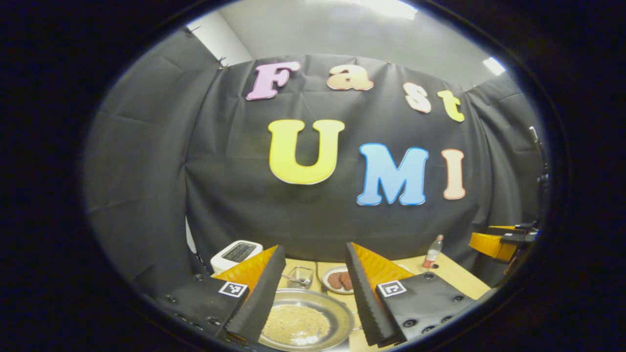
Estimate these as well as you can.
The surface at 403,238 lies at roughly 0.573m from the camera.
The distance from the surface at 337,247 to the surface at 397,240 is 0.279m.
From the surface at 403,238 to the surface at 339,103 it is 0.724m.
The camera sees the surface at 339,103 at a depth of 0.576m.
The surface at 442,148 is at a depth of 0.514m.
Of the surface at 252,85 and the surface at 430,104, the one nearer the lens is the surface at 430,104.
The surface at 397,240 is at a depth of 0.580m.
